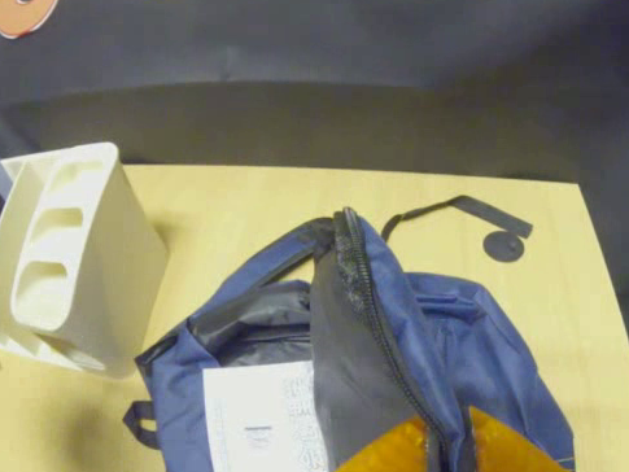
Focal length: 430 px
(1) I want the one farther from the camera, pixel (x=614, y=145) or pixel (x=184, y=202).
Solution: Pixel (x=184, y=202).
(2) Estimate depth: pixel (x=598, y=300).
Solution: 0.441 m.
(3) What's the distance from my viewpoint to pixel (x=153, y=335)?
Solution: 0.521 m.
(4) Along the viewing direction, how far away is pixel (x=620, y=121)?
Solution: 0.449 m.
